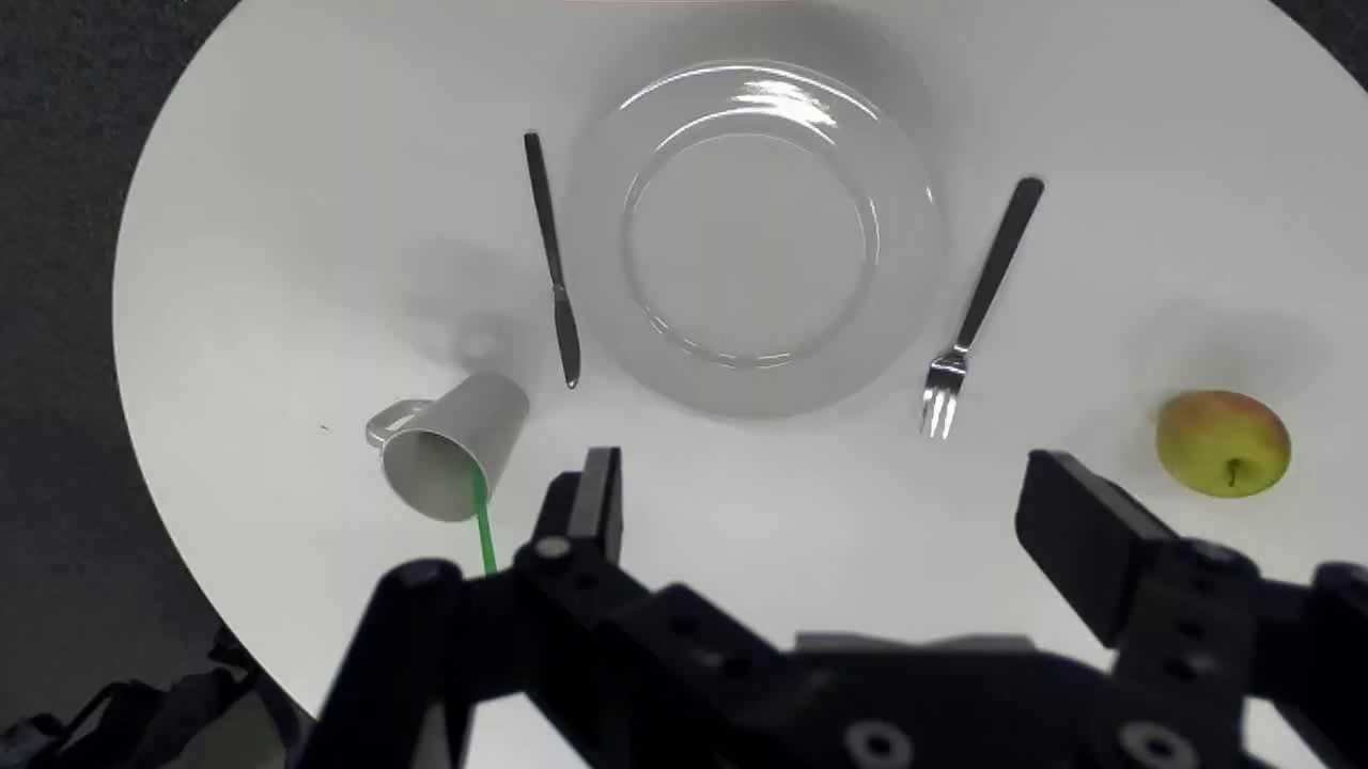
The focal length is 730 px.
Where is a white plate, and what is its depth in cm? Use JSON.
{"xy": [752, 220], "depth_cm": 49.8}
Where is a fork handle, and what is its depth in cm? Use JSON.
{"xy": [1028, 190], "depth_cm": 45.6}
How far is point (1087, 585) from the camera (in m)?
0.132
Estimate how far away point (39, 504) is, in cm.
216.7
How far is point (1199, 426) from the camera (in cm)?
45.9
